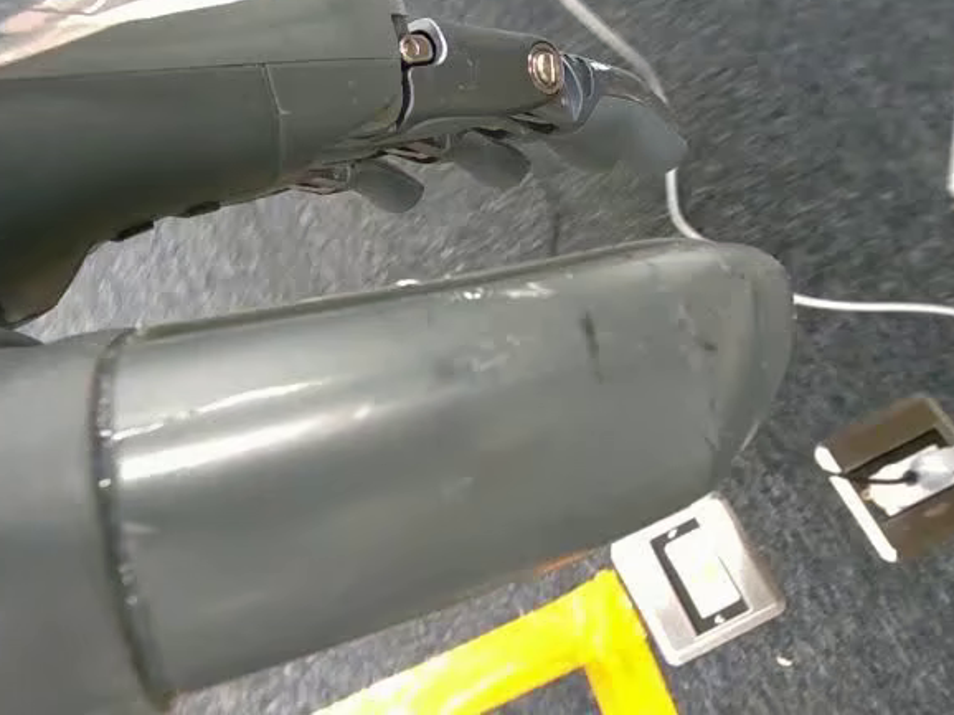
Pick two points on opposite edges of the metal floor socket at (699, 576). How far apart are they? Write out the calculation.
Physical size ≈ 11.6 cm
Endpoints: (637, 610), (749, 550)
Apparent size = √((749 − 637)² + (610 − 550)²) = 127 px
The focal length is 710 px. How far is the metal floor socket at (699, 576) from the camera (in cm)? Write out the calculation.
Distance = focal length × physical size ÷ apparent size = 710 × 11.6 ÷ 127 = 64.9 cm
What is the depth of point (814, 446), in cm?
66.6
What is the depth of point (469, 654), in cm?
66.4
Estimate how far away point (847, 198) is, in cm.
75.4
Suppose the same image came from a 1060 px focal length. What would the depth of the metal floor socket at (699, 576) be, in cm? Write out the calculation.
Distance = focal length × physical size ÷ apparent size = 1060 × 11.6 ÷ 127 = 96.8 cm
